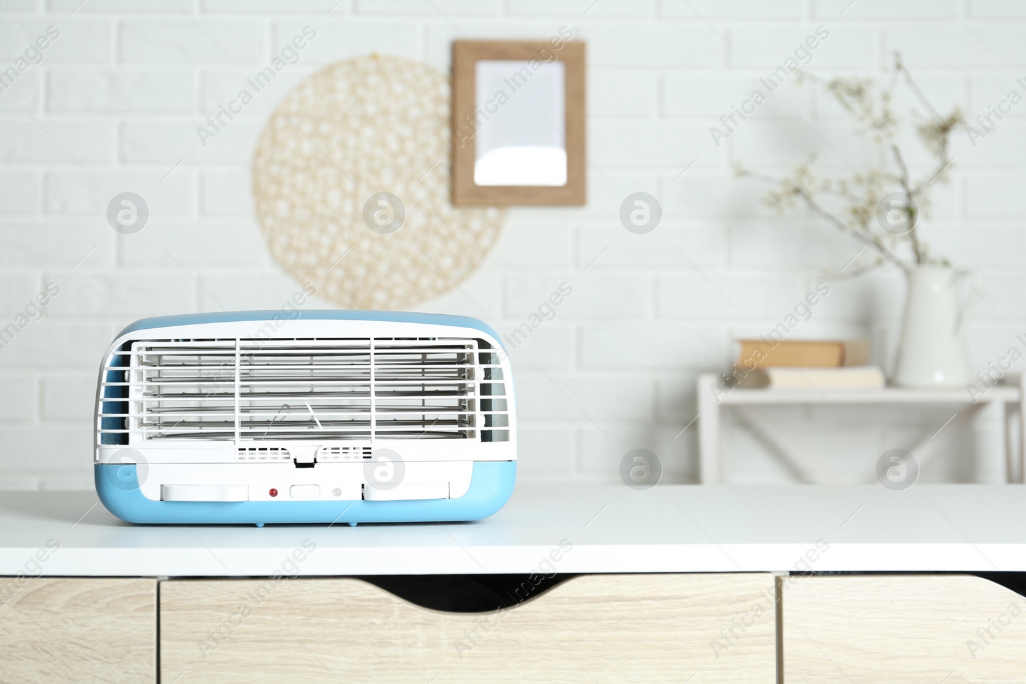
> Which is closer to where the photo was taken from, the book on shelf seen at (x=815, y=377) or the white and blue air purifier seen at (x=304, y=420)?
white and blue air purifier
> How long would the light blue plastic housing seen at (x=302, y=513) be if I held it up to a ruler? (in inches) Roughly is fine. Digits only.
12
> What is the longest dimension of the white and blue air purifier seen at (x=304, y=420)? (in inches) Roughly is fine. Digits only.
12
